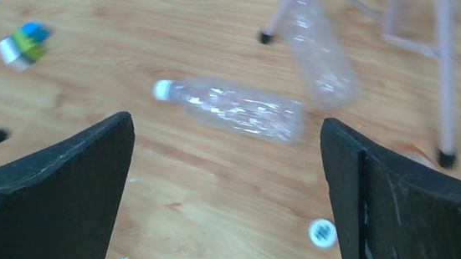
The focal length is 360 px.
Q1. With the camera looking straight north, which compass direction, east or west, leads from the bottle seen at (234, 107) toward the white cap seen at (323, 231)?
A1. east

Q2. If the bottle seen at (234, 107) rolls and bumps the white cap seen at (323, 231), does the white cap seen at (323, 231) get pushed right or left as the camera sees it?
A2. right

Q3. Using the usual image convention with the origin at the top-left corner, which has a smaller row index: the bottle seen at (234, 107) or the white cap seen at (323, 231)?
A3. the bottle

